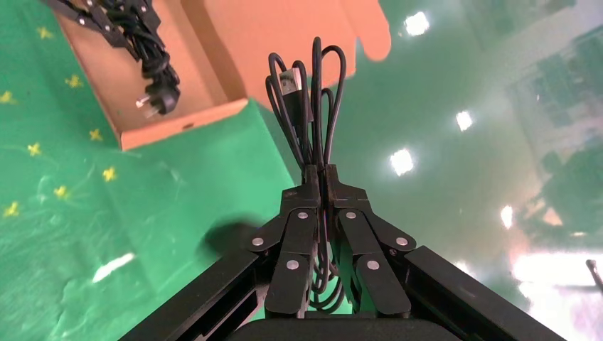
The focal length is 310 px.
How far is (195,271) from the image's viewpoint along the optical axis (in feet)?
1.36
